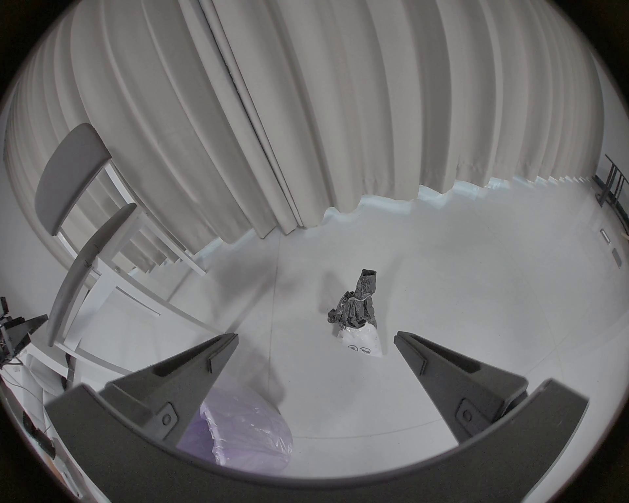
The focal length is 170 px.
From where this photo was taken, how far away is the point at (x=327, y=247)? The estimated depth of the point at (x=327, y=247) from the camera is 599 millimetres.
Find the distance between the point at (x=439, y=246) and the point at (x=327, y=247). The vector from the point at (x=439, y=246) to the point at (x=327, y=247) has a length of 377 millimetres.
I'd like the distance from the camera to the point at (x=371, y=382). Looking through the camera, the point at (x=371, y=382) is about 305 millimetres away.
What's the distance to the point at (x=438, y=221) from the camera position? The camera sees the point at (x=438, y=221) at a depth of 530 millimetres.
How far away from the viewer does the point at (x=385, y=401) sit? The point at (x=385, y=401) is at a depth of 268 millimetres.
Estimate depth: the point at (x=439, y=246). The distance between the lens and the point at (x=439, y=246) is 466 millimetres.
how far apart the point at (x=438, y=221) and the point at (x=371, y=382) The distance of the point at (x=438, y=221) from the point at (x=371, y=382) is about 564 millimetres.
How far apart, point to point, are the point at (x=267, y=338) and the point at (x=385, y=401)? distance from the point at (x=267, y=338) to the point at (x=385, y=401) is roughly 338 millimetres
